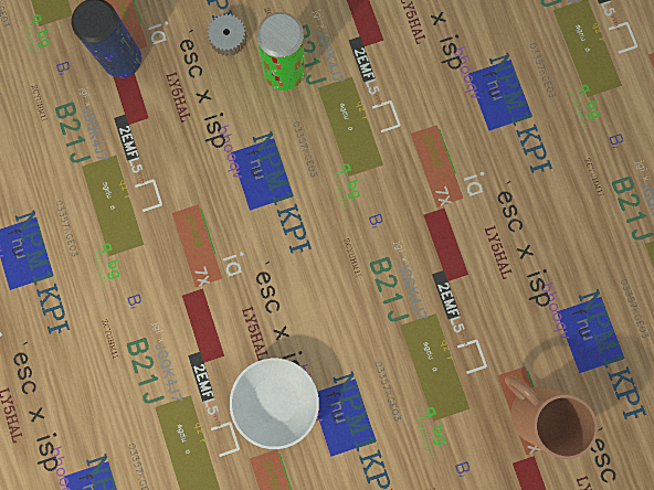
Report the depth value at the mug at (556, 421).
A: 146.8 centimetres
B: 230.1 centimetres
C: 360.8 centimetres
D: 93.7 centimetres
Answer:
D
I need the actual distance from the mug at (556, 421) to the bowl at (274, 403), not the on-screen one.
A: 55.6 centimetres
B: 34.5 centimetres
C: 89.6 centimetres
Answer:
B
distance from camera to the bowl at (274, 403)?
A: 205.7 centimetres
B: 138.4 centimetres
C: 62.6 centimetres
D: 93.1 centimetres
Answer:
D
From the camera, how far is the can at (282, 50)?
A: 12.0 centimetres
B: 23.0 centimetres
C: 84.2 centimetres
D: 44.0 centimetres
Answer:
C
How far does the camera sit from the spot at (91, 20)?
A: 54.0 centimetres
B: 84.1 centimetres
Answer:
B
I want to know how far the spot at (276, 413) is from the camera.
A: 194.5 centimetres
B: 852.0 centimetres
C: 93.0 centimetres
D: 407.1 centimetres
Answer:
C
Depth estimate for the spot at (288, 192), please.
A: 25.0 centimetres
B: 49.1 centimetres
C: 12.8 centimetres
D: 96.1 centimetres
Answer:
D
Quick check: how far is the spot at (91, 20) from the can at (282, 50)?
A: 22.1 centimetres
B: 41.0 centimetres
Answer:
A
